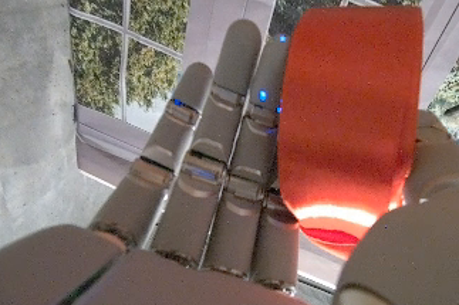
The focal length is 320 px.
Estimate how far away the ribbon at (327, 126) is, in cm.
9.6
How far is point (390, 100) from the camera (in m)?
0.09
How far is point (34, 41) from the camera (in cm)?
69.5
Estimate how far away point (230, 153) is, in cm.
11.6
